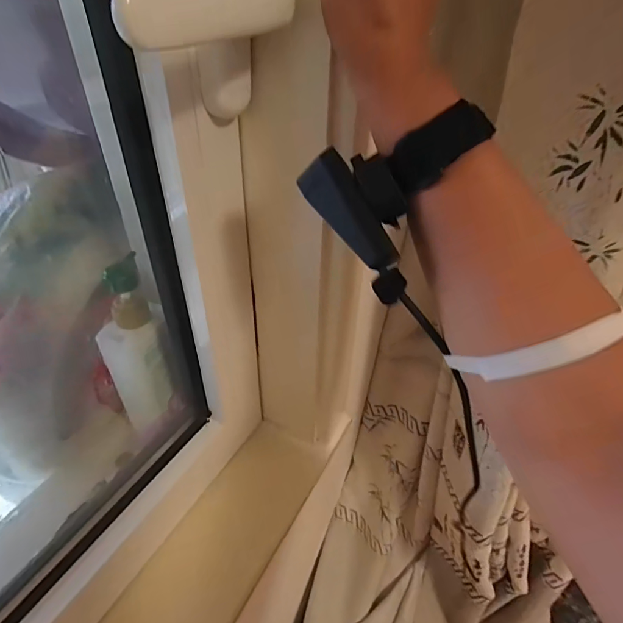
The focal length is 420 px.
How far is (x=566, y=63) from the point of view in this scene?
0.296 meters

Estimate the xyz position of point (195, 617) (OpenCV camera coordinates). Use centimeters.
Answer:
(-11.0, 29.0, 39.8)

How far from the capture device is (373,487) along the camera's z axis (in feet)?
2.637

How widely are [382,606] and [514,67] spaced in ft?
3.059

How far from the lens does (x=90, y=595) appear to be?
36.8 cm

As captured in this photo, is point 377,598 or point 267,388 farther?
point 377,598

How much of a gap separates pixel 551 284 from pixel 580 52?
0.639 feet

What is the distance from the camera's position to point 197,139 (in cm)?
28.6

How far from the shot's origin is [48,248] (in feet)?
1.621

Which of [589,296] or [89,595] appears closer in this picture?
[589,296]

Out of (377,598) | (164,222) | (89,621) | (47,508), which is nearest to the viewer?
(164,222)

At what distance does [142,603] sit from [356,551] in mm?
554

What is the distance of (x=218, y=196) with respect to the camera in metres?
0.326

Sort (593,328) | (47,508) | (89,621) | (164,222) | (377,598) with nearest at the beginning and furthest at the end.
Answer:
(593,328), (164,222), (89,621), (47,508), (377,598)

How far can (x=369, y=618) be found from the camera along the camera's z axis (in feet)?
2.718

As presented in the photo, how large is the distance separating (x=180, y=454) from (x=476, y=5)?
566mm

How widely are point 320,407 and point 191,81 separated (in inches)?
13.70

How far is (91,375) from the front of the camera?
55.2 cm

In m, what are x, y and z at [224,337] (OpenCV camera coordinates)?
(-0.082, 0.024, 0.395)

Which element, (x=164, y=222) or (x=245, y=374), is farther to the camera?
(x=245, y=374)

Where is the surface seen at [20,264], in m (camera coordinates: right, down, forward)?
(-0.327, -0.053, 0.470)

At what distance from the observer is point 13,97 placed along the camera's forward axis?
0.509m

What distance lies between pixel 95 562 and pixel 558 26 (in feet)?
1.875
